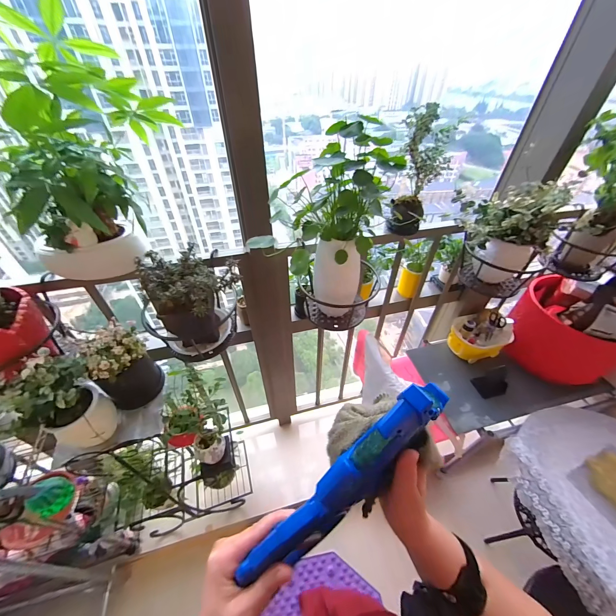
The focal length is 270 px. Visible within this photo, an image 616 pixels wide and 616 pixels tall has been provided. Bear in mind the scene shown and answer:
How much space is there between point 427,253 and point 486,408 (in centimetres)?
109.3

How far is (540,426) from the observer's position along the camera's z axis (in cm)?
96.7

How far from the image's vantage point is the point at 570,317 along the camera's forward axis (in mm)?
981

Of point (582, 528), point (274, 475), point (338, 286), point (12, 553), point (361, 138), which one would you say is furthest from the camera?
point (274, 475)

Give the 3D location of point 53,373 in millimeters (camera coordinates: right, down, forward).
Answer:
(-499, 129, 531)

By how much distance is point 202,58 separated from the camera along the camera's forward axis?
53.5 centimetres

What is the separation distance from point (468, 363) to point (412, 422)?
1140 mm

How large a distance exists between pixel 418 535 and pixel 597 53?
3.672ft

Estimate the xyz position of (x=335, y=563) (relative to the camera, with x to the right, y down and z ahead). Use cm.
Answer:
(11.7, 108.0, 114.3)

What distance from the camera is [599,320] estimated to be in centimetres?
90.3

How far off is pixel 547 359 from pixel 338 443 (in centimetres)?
123.6

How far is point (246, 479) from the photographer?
122.3cm

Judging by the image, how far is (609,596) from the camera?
0.668 metres

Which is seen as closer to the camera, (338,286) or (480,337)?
(338,286)

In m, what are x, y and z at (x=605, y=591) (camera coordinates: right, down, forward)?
(0.736, 0.702, 0.670)

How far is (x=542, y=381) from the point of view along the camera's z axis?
1.143 m

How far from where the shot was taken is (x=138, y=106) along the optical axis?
511 mm

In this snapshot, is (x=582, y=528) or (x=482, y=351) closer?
(x=582, y=528)

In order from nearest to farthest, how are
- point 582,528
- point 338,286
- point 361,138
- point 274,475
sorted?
point 361,138 < point 338,286 < point 582,528 < point 274,475

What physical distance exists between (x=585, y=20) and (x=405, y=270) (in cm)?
75.8

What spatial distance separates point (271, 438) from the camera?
1.640m

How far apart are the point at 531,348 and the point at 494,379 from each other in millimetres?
210

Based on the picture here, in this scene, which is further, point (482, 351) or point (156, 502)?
point (482, 351)
